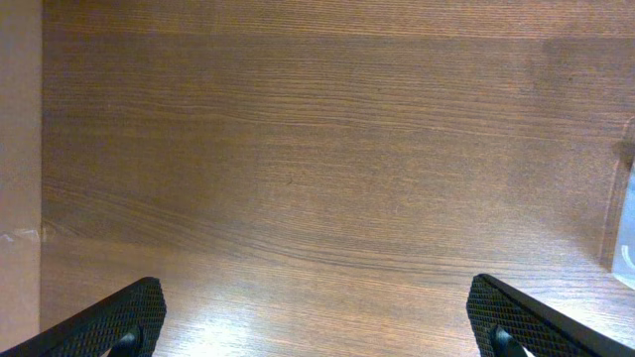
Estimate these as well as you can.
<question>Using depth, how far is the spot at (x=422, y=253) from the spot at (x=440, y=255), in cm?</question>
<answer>2.0 centimetres</answer>
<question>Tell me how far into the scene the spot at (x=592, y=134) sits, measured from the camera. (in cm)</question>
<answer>33.3 centimetres</answer>
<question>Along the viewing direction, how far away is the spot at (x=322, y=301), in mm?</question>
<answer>387 millimetres</answer>
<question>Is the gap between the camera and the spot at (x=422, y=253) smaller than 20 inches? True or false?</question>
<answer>True</answer>
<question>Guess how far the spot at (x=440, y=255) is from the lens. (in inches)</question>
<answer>14.3 inches</answer>
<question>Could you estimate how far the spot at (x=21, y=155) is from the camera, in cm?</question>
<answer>44.9 centimetres</answer>
